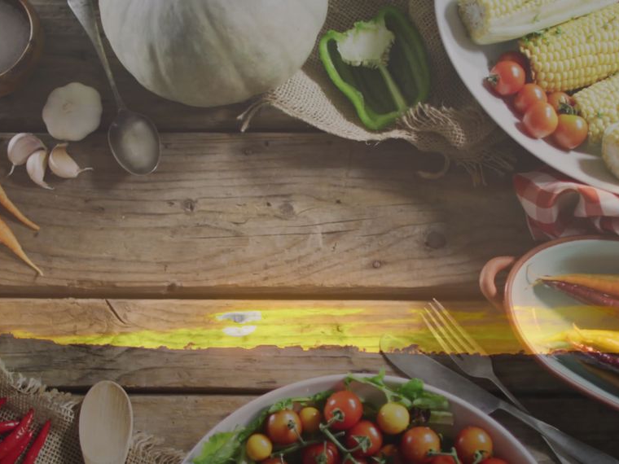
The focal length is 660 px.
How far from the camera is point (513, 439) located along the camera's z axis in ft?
1.55

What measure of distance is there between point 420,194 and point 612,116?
156 millimetres

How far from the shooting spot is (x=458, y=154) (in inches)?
21.2

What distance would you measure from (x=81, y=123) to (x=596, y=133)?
41 cm

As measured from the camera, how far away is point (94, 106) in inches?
21.6

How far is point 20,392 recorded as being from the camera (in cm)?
52

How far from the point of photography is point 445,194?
54 cm

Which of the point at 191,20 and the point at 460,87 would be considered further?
the point at 460,87

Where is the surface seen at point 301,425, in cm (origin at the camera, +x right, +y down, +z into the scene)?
(-1, 15, 49)

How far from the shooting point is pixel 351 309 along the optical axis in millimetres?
528

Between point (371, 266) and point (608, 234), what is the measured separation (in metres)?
0.18

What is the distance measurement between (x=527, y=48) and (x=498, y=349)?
24 centimetres

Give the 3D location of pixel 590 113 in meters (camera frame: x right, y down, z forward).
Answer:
(0.22, -0.09, 0.51)

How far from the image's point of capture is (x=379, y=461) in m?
0.49

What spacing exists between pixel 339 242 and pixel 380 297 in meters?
0.05

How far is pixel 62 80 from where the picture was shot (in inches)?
22.1

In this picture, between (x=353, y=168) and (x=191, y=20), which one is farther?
(x=353, y=168)

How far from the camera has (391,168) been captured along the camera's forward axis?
0.55m

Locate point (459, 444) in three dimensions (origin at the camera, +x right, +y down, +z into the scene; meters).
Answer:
(0.11, 0.16, 0.48)

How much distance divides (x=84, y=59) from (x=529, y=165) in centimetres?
38
